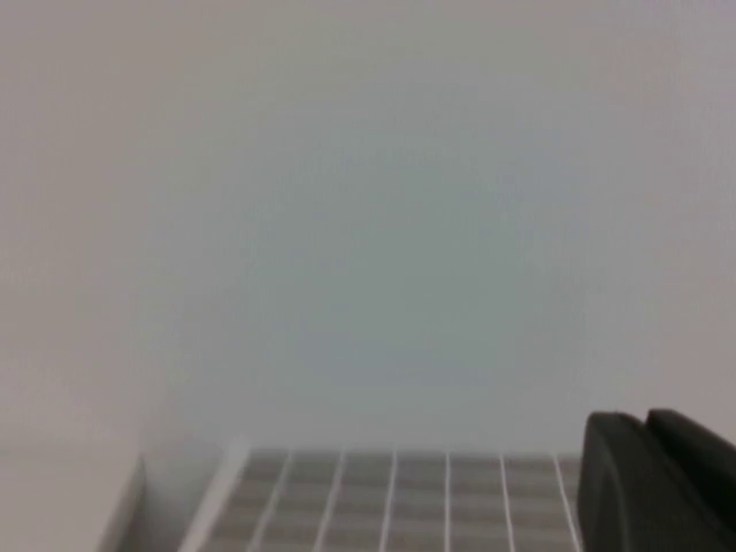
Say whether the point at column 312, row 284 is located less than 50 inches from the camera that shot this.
yes
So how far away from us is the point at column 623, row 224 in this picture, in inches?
I'd say 19.4 inches.
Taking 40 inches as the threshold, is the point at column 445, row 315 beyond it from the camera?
no
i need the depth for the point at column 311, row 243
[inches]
20.2 inches.
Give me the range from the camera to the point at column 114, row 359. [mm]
555 millimetres or so.
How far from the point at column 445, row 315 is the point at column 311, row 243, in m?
Best guess: 0.115 metres.
